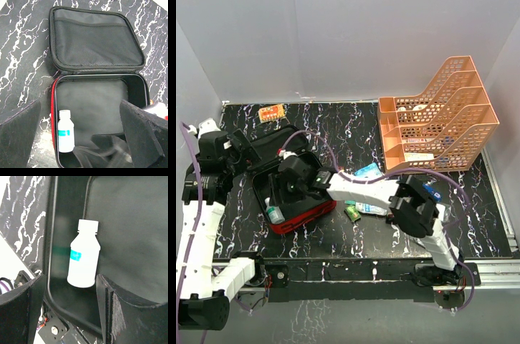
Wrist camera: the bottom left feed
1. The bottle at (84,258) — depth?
Roughly 7.9 inches
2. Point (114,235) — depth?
Roughly 8.6 inches
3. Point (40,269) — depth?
Roughly 12.8 inches
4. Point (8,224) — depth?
Roughly 14.4 inches
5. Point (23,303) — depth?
Roughly 3.2 inches
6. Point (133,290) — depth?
Roughly 8.6 inches
